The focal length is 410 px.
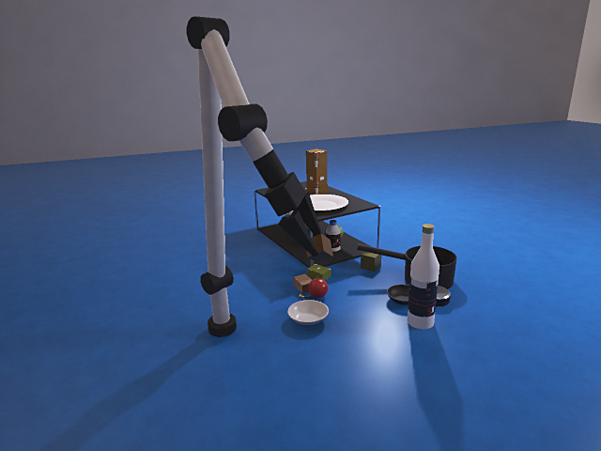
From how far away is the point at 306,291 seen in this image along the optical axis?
1389 millimetres

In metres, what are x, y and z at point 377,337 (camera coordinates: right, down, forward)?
(0.213, 0.313, 1.140)

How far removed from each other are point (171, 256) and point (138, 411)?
0.85 meters

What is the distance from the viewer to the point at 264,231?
191.2 centimetres

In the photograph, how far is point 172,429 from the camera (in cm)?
86.4

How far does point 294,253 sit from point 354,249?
0.816 feet

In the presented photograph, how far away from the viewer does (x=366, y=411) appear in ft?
2.94

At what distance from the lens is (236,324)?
1.19 metres

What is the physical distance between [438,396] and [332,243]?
2.685 feet

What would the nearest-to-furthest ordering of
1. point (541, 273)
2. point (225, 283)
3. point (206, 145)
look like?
1. point (206, 145)
2. point (225, 283)
3. point (541, 273)

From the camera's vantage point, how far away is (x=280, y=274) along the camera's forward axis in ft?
4.97

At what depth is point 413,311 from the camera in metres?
1.17

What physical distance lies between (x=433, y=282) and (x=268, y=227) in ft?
3.26

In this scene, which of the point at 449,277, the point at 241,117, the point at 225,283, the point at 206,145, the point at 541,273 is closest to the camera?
the point at 241,117

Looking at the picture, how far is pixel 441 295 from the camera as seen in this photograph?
1.27m

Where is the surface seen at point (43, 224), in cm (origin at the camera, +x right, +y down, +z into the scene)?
(-134.1, -0.7, 213.8)

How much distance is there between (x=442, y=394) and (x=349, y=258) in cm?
73.7

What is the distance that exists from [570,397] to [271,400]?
0.67 metres

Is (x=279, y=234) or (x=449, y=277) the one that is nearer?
(x=449, y=277)

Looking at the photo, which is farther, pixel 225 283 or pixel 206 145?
pixel 225 283

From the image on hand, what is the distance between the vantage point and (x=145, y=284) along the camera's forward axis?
1.48 meters

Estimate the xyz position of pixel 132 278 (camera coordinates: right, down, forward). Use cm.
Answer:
(-62.4, 19.7, 152.4)
